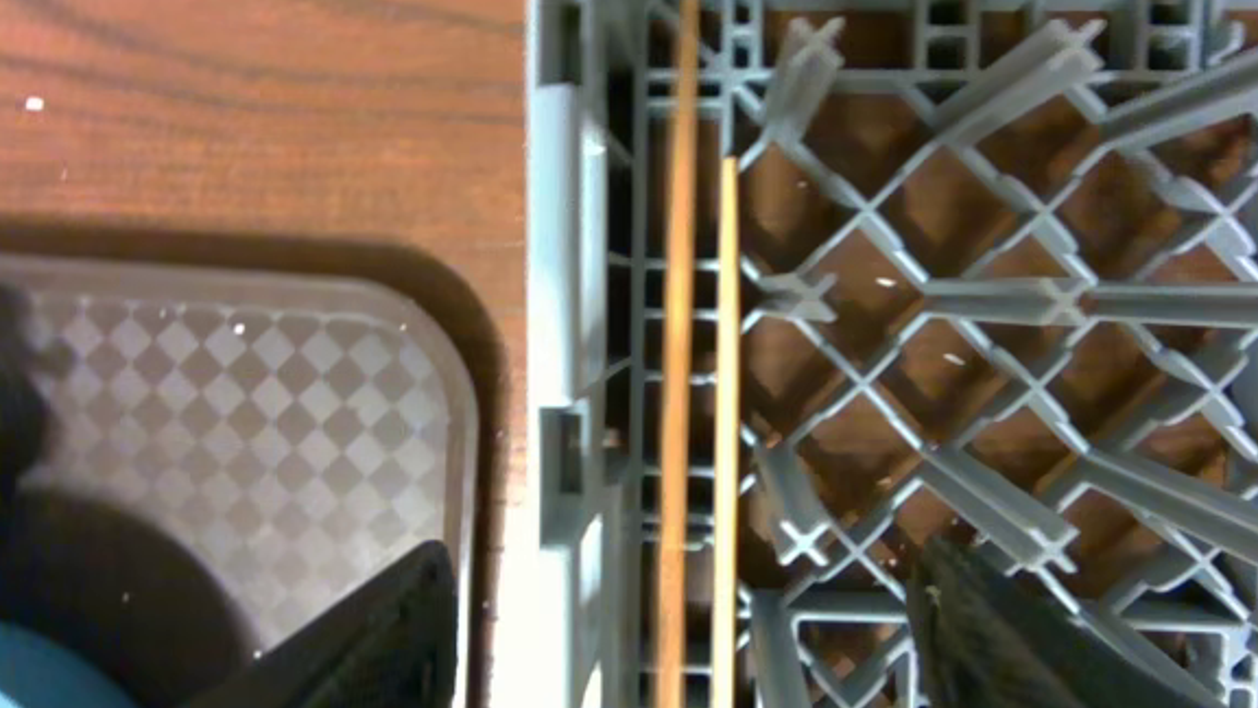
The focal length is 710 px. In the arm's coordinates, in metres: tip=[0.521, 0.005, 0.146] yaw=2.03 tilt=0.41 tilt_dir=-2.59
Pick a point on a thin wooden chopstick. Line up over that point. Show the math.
Thin wooden chopstick: at (686, 46)
Spot straight below the gripper: (689, 441)
Gap right in the picture ≈ -0.003 m
Gap up in the picture ≈ 0.123 m
Picture right, in the arm's axes = (cos(yaw), sin(yaw)) = (cos(2.03), sin(2.03)) = (-0.443, 0.896)
Picture up, in the arm's axes = (-sin(yaw), cos(yaw)) = (-0.896, -0.443)
Move = gap right * picture right + gap up * picture up = -0.003 * (-0.443, 0.896) + 0.123 * (-0.896, -0.443) = (-0.109, -0.057) m
Target = tip + move = (0.521, 0.005) + (-0.109, -0.057) = (0.412, -0.052) m
Distance to move = sqrt((-0.109)^2 + (-0.057)^2) = 0.123 m
Already lined up (within 0.02 m)? 0.123 >= 0.02, so no
